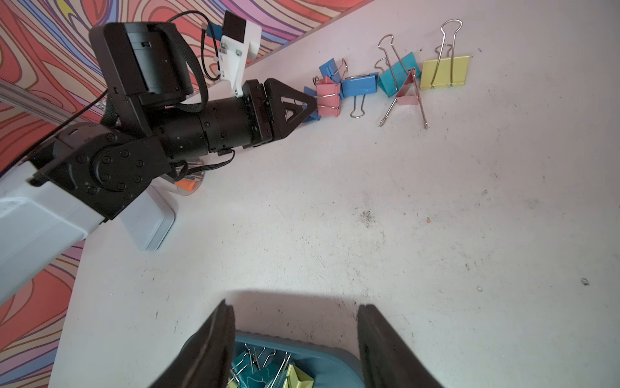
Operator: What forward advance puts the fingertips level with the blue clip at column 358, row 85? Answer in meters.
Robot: 0.312 m
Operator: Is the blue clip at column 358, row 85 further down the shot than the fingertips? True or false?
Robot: False
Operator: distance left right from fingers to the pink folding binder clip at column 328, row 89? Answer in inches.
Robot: Right by 1.6 in
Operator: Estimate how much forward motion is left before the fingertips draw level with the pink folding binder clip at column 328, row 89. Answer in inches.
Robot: 11.9 in
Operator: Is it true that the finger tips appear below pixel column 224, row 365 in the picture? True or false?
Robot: False
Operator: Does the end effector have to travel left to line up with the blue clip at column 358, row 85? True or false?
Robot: False
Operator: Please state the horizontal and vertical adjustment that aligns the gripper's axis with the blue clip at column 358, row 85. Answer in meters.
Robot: Right by 0.088 m and up by 0.078 m
